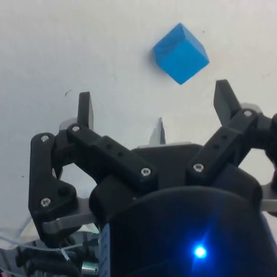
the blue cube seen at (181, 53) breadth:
2.4 inches
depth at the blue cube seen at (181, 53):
17.4 inches
